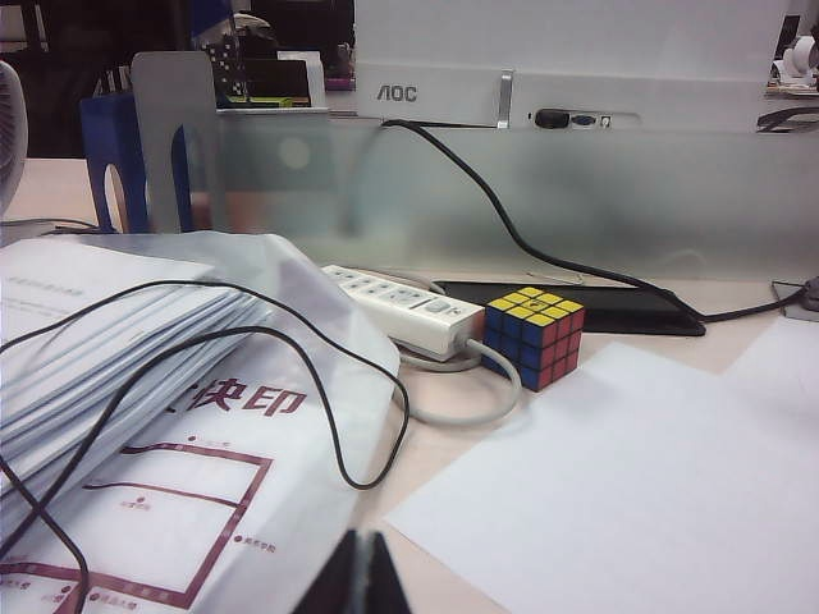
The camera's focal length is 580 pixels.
the plastic bag seen at 159,426 forward separation from the jaw tips along the approach axis: 21.8 centimetres
the plastic bag seen at 159,426 lateral side relative to the gripper: left
the power strip seen at 399,308 distance from fingertips: 39.9 centimetres
